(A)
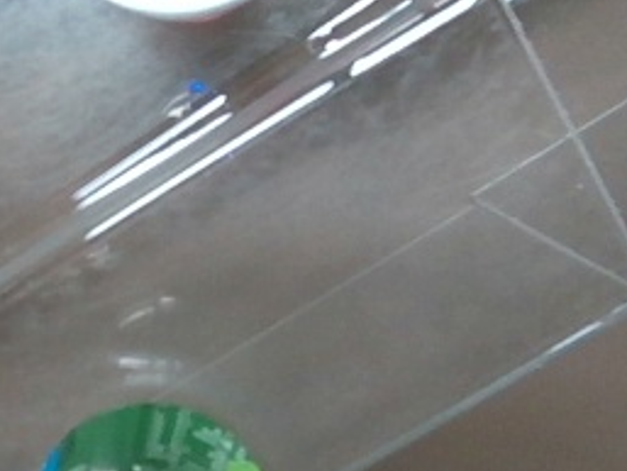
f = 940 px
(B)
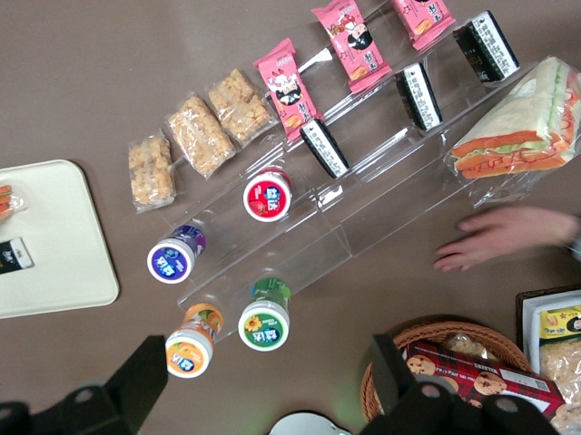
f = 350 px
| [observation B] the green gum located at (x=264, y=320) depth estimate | 377 millimeters |
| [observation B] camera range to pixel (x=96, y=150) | 569 millimeters |
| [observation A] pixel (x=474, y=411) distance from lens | 365 millimeters |
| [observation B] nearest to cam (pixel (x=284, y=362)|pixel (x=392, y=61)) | pixel (x=392, y=61) |
